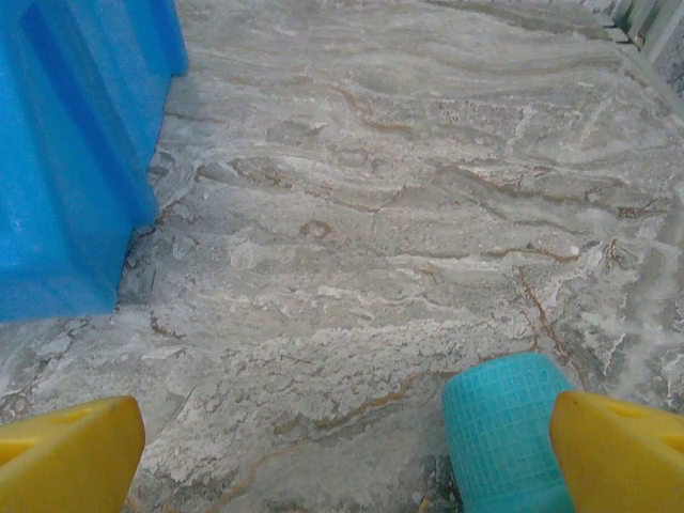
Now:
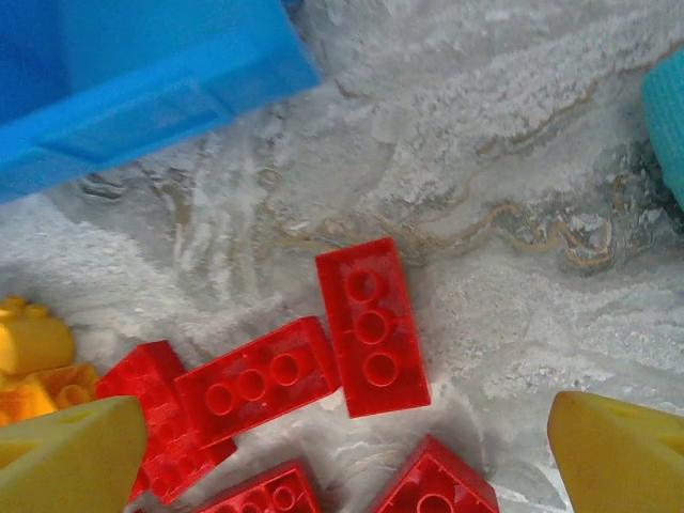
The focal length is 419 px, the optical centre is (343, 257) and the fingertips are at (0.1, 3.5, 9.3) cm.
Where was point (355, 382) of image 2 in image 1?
out of view
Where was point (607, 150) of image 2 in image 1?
[415, 459]
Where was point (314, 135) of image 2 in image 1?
[100, 365]
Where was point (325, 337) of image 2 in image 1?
out of view
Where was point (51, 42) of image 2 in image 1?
out of view
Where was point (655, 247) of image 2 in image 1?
out of view
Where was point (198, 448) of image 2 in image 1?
out of view
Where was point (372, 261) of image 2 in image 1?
out of view
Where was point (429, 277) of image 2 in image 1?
out of view
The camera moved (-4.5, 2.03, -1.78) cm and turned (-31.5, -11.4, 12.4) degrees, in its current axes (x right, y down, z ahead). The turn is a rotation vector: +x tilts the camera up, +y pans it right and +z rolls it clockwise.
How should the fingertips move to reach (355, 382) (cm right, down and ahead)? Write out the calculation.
Same point in image 1: out of view, so can't triangulate
Depth ≈ 16.3 cm
Right of the camera = (x - centre x) × depth / focal length = (355 - 343) × 16.3 / 419 = 0.5 cm
Down from the camera = (y - centre y) × depth / focal length = (382 - 257) × 16.3 / 419 = 4.9 cm
Offset = (right, down, depth) - fingertips = (0.5, 4.9, 16.3) - (0.1, 3.5, 9.3) = (0.4, 1.4, 7.0) cm
Is that point where the fingertips would close? no
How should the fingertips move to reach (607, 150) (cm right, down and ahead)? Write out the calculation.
Same point in image 1: (415, 459)
Lens distortion: small
Without the rotation = (415, 459) rotated by (31.5, 11.4, -12.4) degrees = (512, 192)
Disparity in x = 512 - 607 = -95 px
Pixels from centre = 512 - 343 = 169 px
Depth = (focal length × move right - pixels from centre × move ahead) / disparity = (419 × (-4.5) - 169 × (-1.78)) / (-95) = (-1885.5 - (-300.82)) / (-95) = -1584.68 / (-95) = 16.7 cm
Right of the camera ≈ 10.7 cm
Down from the camera ≈ -4.3 cm
Offset = (right, down, depth) - fingertips = (10.7, -4.3, 16.7) - (0.1, 3.5, 9.3) = (10.6, -7.8, 7.4) cm
Is that point where the fingertips would close? no
